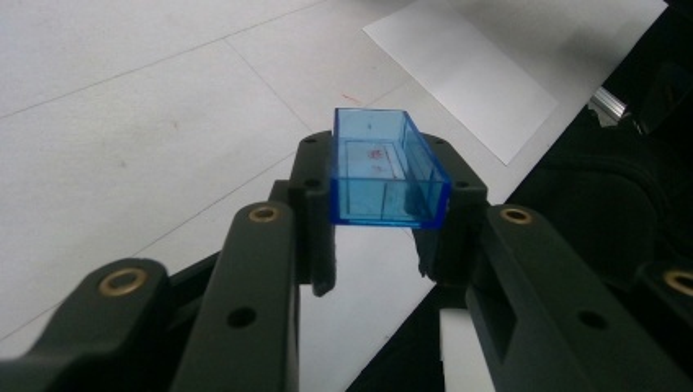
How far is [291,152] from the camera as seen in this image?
20.3 cm

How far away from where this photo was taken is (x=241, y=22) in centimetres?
23.6

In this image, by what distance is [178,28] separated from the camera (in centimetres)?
21.9

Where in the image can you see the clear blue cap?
(388, 169)

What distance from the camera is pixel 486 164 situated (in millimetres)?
244

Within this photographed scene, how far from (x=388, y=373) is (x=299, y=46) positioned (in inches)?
8.18

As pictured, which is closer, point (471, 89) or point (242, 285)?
point (242, 285)

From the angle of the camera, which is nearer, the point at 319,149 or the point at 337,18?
the point at 319,149

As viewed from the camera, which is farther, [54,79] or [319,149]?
[54,79]

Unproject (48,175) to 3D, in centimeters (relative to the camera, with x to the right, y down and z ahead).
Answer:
(-13.5, -0.9, 16.0)

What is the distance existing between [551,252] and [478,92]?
0.768 ft

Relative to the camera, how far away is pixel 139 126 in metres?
0.183

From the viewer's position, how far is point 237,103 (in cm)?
20.7

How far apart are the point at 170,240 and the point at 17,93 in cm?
10.7

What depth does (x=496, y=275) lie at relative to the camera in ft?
0.258

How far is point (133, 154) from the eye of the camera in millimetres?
175

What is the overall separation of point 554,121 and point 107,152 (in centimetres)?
31.2

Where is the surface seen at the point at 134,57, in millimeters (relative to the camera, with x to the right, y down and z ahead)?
(-120, -79, 200)
